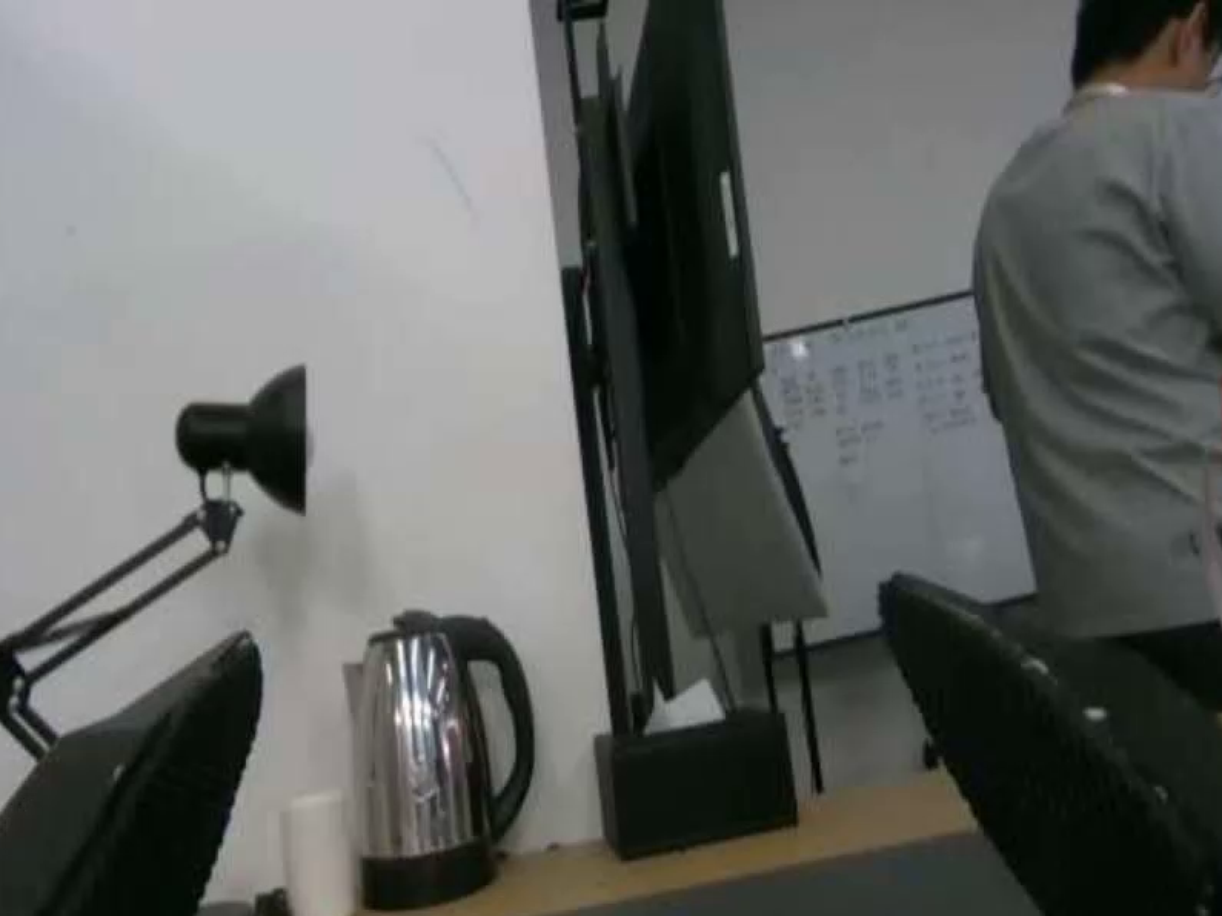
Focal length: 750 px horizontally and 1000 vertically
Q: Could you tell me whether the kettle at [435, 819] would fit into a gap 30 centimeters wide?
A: Yes
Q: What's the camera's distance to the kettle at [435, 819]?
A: It's about 77.0 centimeters away.
